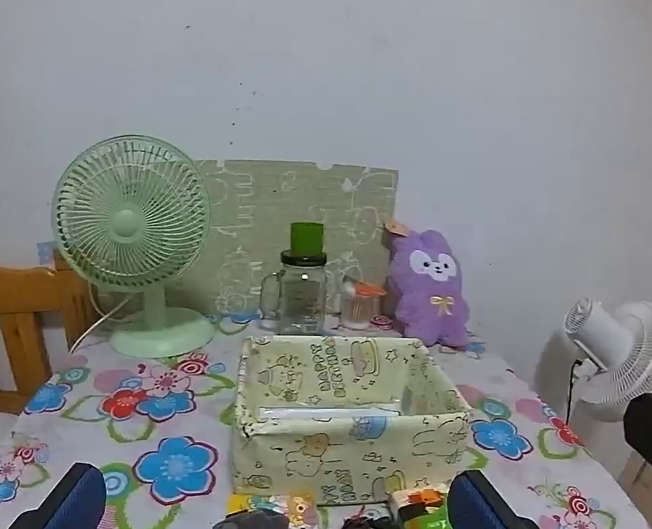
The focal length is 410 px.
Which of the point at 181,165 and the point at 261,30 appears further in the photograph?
the point at 261,30

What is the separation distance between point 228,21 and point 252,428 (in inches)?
26.32

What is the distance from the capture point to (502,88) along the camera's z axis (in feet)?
2.412

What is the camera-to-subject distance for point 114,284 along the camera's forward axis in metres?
0.503

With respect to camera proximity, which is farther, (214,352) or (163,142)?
(214,352)

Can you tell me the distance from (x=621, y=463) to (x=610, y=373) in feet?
2.605

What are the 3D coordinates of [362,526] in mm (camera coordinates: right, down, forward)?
(32, 189, 257)

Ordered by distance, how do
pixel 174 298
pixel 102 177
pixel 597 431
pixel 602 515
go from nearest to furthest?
pixel 602 515
pixel 102 177
pixel 174 298
pixel 597 431

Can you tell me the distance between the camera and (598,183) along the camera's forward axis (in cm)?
82.3

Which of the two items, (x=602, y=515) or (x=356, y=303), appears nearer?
(x=602, y=515)

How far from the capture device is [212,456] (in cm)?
36.0

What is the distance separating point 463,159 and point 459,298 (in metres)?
0.277

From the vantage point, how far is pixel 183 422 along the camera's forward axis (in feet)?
1.341

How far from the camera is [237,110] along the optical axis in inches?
26.52

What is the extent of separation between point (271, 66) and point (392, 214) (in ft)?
1.134

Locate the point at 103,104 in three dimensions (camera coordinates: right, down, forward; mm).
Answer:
(-377, -306, 622)

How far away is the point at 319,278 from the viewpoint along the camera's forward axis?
630mm

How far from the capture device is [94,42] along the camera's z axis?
586 millimetres

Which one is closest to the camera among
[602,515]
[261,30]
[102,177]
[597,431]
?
[602,515]

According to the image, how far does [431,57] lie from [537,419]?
0.638 m

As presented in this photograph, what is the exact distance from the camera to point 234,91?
0.663 metres

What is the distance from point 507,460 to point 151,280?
1.626ft

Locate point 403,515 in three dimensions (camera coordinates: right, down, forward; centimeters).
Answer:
(6.8, 19.5, 28.0)
